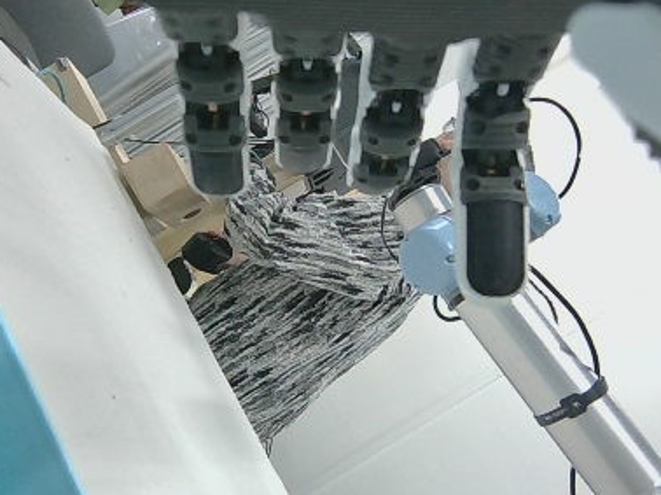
In terms of distance from the camera, by what margin does the surface at (98, 214) exceed the surface at (639, 443)? (Unit: centimetres) A rough figure will do. Spell it out. thirty-two centimetres
How far does the surface at (123, 196) lie from the point of view of this shot? (Unit: centimetres) A rough figure will do. Spell it out. one hundred thirty-eight centimetres
what depth is the surface at (146, 383) at
(Unit: centimetres) A rough figure will do. Spell it out. eighty-six centimetres
Range to the surface at (259, 256)? (Unit: centimetres) A rough figure will do. Spell it out. one hundred forty-five centimetres
What's the depth to the surface at (194, 209)? (Unit: centimetres) A rough figure will do. Spell it out. one hundred fifty-six centimetres
The surface at (13, 254) is how far from the camera? (Unit: centimetres) A rough figure will do. Spell it out. sixty-nine centimetres
